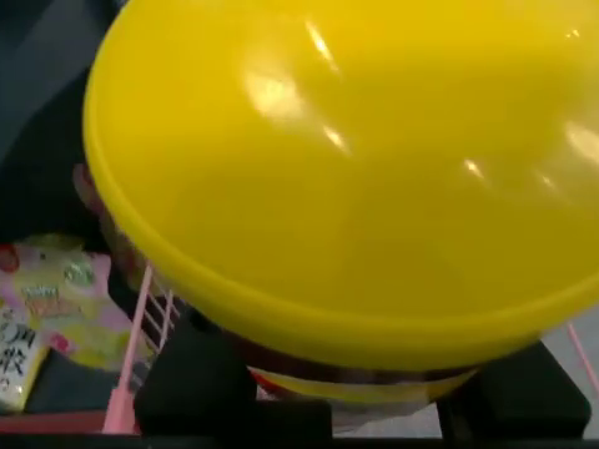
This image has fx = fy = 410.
The z-distance from the camera to pixel (75, 192) is 23 inches.
Comparing pixel (120, 311) with pixel (84, 369), the nearer to the camera is pixel (120, 311).
Pixel (110, 376) lies at roughly 22 inches from the camera.
The camera is separated from pixel (99, 257) by 18 inches.
Pixel (96, 286) lies at a distance from pixel (120, 311) of about 2 inches.
The depth of pixel (9, 280) is 19 inches.
Measured point to point, pixel (99, 257) and pixel (75, 192) are 8 inches apart.
Looking through the camera, pixel (96, 286) is about 18 inches away.
